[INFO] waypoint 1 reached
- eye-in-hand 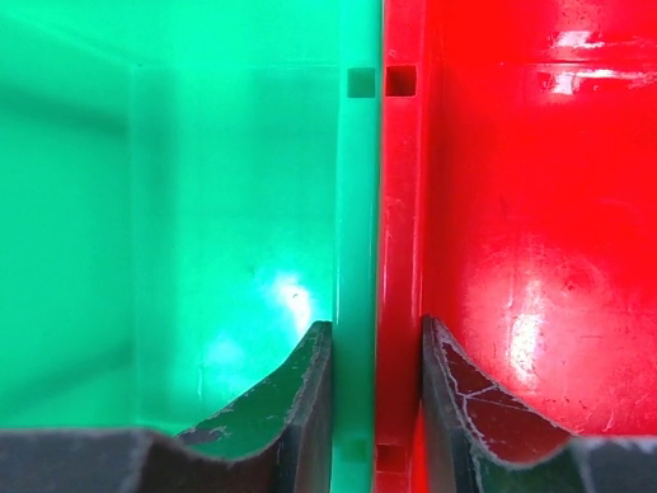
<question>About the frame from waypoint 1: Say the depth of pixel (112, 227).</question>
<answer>~0.215 metres.</answer>
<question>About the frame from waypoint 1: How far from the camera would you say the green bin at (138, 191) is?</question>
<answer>~0.225 metres.</answer>
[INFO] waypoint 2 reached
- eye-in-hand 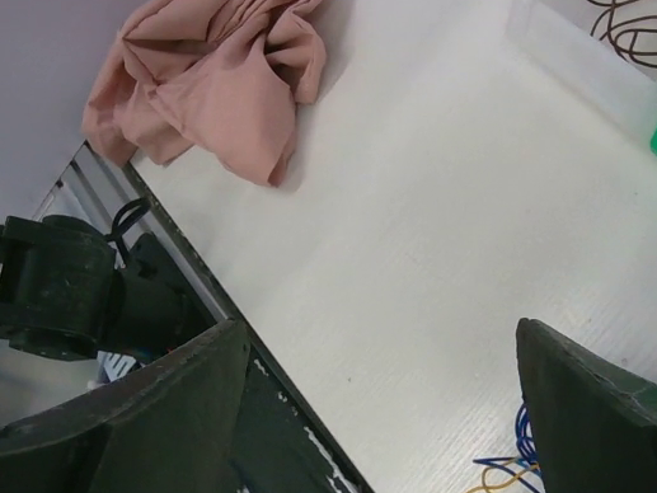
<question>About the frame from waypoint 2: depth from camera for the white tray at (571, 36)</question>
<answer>~0.292 metres.</answer>
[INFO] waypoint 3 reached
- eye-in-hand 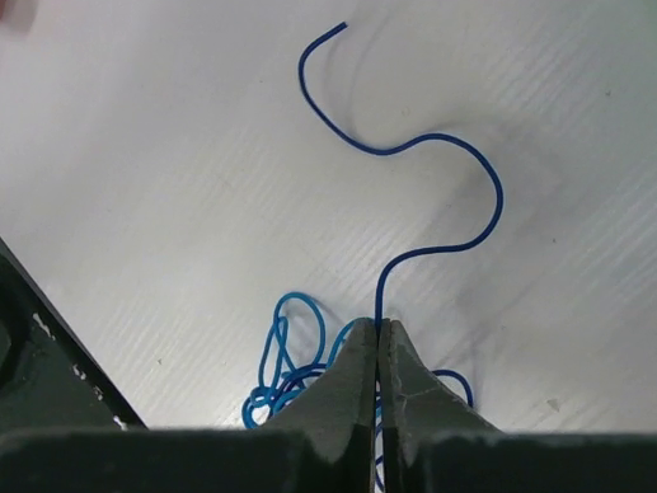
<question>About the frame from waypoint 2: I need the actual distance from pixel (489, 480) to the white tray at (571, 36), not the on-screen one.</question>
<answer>~0.246 metres.</answer>
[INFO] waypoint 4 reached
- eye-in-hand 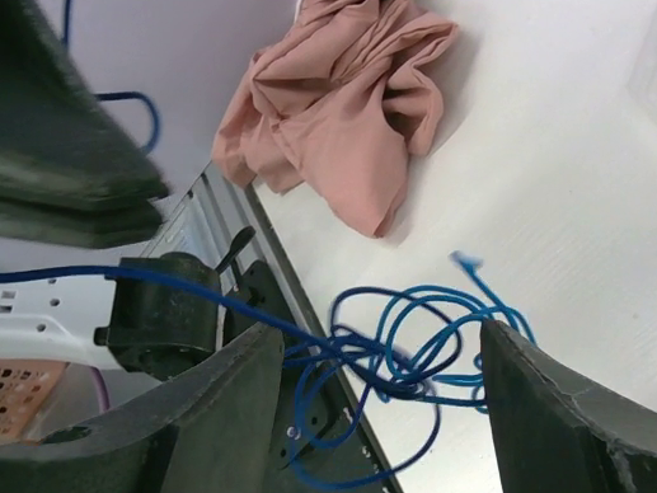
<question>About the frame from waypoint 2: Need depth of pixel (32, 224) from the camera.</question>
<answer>~0.354 metres.</answer>
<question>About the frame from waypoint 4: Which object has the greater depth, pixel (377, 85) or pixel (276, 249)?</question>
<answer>Pixel (276, 249).</answer>
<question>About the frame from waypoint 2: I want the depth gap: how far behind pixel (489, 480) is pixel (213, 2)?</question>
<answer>~0.213 metres.</answer>
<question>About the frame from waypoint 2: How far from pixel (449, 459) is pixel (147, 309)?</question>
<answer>~0.245 metres.</answer>
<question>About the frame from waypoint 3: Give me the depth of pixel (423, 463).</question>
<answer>~0.036 metres.</answer>
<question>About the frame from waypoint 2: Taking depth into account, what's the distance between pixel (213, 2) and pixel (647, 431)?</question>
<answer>~0.507 metres.</answer>
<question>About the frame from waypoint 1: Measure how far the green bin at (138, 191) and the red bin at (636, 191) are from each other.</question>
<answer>~0.186 metres.</answer>
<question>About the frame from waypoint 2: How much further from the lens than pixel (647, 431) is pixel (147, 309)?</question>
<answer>~0.349 metres.</answer>
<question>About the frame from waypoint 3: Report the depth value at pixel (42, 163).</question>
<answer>~0.271 metres.</answer>
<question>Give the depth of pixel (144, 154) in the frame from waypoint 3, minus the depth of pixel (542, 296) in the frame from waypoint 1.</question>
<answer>0.045 metres.</answer>
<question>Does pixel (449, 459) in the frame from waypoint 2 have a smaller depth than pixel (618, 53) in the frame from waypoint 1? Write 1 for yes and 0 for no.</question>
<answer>0</answer>
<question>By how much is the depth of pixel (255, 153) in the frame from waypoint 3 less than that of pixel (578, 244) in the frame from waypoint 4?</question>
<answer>0.120 metres.</answer>
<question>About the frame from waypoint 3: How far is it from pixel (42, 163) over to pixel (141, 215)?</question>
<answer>~0.067 metres.</answer>
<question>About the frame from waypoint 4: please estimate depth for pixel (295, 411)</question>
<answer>~0.438 metres.</answer>
